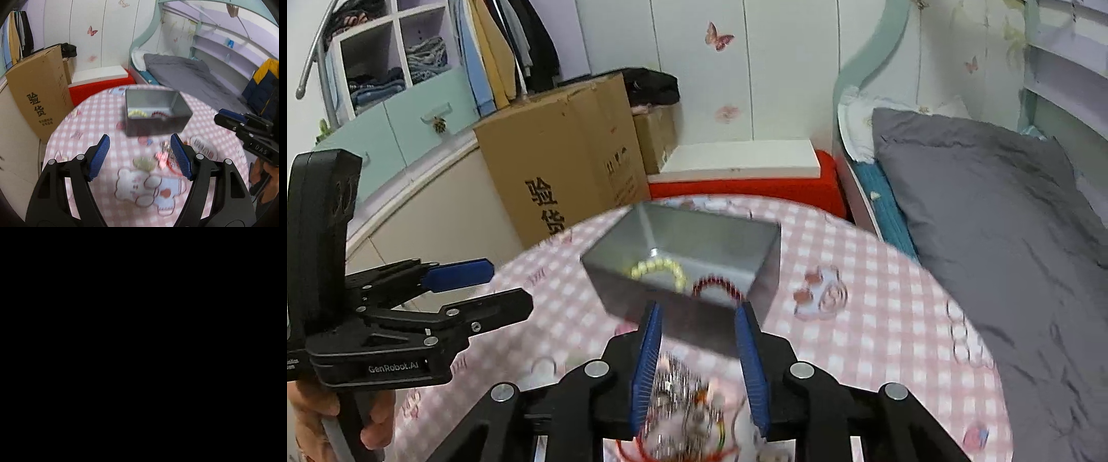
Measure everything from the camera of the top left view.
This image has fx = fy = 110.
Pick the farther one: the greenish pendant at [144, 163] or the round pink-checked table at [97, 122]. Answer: round pink-checked table
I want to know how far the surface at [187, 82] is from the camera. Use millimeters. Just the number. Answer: 953
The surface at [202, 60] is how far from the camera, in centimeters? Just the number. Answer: 152.9
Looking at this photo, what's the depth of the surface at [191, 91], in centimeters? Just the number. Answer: 84.1
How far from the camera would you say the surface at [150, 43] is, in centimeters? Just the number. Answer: 130.6
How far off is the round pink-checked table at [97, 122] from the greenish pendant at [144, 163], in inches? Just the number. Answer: 5.8
